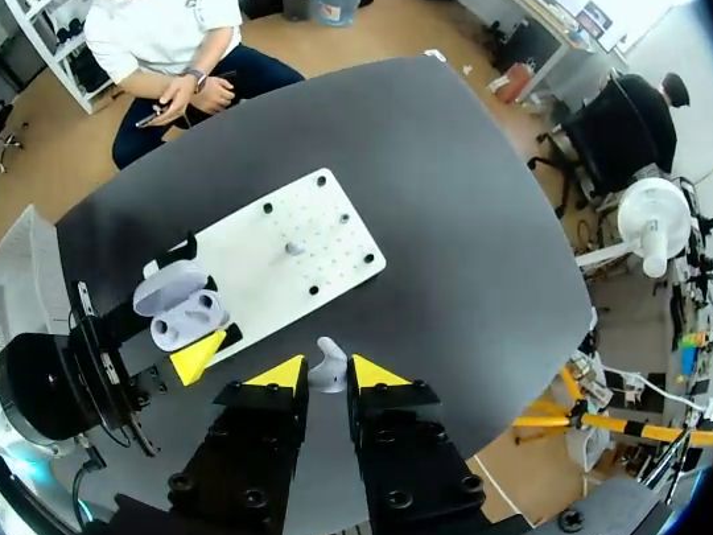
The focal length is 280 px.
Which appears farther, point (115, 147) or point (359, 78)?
point (115, 147)

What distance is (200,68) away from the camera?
48.4 cm

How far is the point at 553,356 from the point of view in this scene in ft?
1.309

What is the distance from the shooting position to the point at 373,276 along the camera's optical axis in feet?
1.184

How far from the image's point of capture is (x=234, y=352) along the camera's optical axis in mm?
310

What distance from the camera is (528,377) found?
0.382m

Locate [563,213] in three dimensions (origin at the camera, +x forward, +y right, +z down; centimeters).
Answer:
(141.1, 133.4, -33.1)

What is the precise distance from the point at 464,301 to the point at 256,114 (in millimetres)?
424

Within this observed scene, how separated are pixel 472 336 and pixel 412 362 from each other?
9.9 centimetres

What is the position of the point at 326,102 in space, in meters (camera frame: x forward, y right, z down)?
(0.397, -0.045, -0.268)

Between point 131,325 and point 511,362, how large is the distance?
1.563ft

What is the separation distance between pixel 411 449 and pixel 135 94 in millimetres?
926

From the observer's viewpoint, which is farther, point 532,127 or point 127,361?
point 532,127

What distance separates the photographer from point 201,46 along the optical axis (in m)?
0.499

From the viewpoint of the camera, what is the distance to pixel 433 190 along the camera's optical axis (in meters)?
0.400

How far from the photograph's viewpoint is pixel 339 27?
1.408 m

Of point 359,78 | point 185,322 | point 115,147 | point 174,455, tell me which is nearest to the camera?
point 185,322
